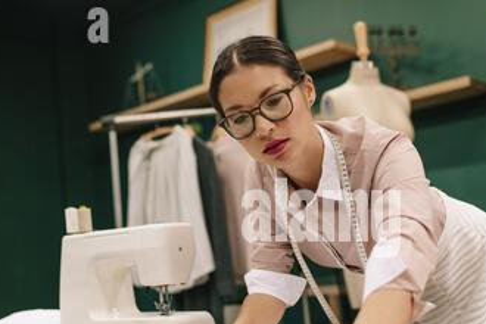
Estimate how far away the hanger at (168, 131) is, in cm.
331.2
